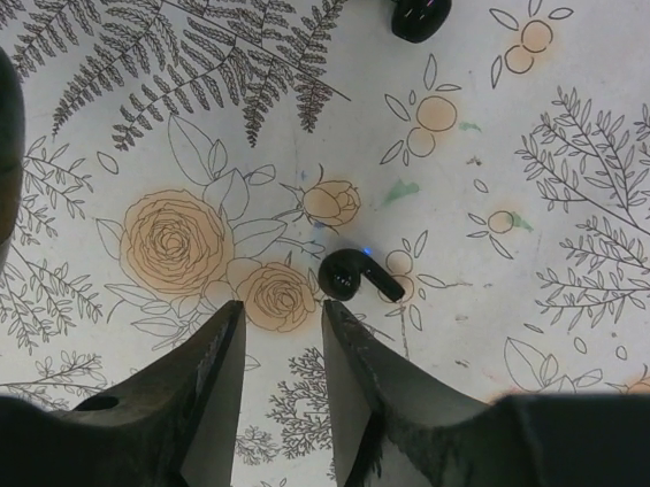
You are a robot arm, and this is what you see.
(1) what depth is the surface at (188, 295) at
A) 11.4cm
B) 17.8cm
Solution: B
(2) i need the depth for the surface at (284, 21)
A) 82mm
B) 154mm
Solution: B
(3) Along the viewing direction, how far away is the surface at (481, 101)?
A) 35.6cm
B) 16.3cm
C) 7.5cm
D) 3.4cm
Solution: B
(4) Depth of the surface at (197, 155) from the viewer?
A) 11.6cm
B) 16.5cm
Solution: B
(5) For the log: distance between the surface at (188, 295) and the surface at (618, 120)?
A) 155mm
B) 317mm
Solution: A
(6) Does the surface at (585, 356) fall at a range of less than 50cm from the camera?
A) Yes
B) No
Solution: A
